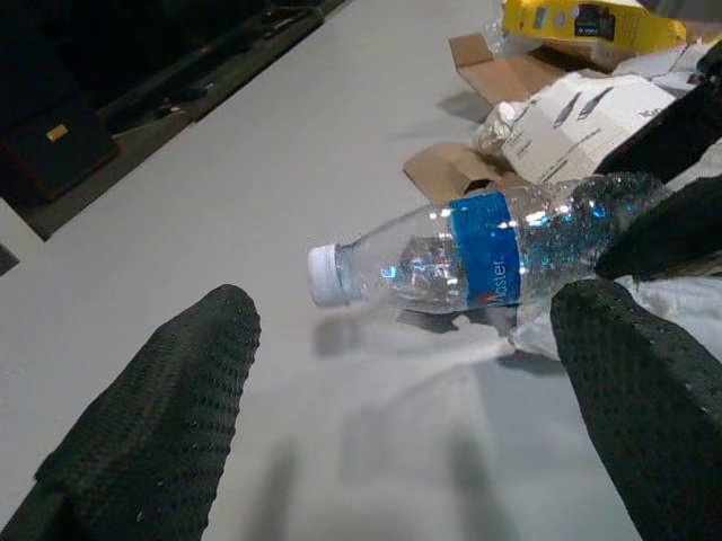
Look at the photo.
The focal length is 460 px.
object width the bottle - 2 in
breadth of the blue label - 1 in
length (the bottle) - 5 in
the blue label longest visible dimension - 2 in
